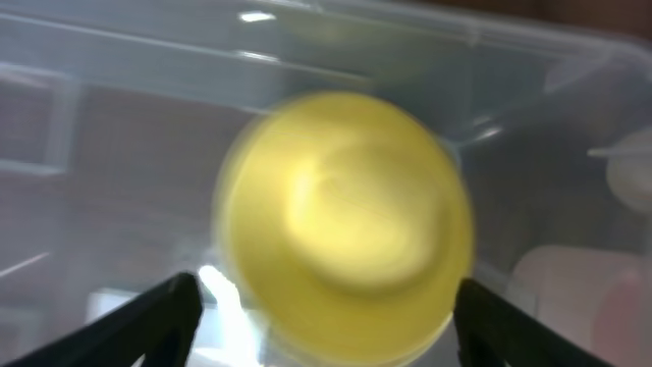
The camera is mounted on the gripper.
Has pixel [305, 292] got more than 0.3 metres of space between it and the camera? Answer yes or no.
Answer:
no
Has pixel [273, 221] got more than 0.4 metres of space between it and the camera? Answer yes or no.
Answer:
no
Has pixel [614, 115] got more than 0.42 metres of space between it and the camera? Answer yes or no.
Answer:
no
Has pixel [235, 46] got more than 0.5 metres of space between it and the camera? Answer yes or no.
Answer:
no
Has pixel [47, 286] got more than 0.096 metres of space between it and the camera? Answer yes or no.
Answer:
yes
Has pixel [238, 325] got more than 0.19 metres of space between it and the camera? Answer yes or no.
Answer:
yes
